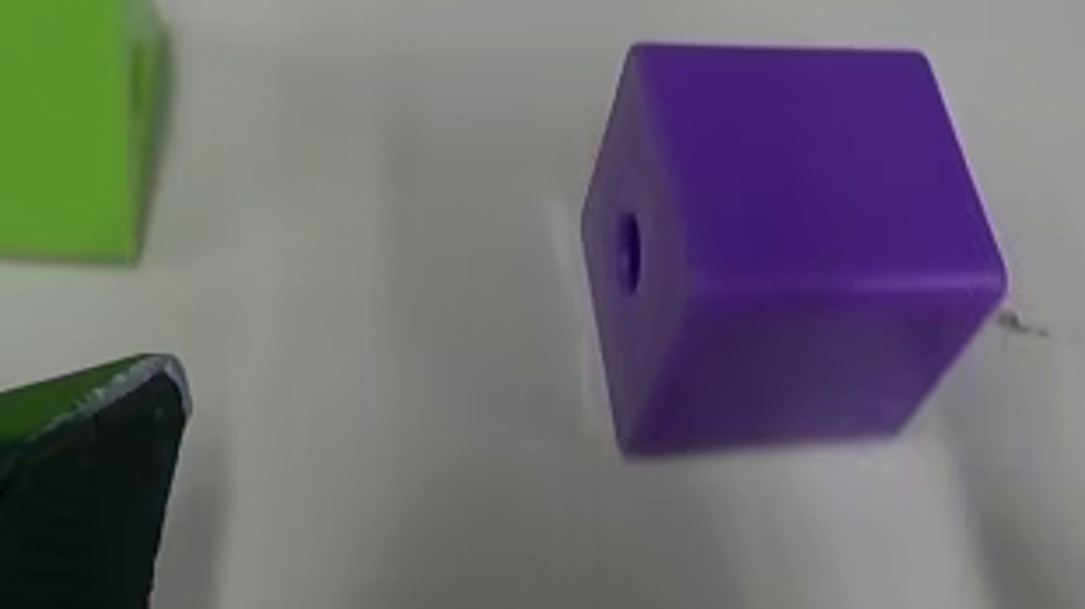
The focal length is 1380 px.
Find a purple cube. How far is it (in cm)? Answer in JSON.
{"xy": [782, 246], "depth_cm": 11.5}
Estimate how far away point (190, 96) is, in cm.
15.6
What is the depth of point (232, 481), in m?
0.13
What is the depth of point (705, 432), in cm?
13.1
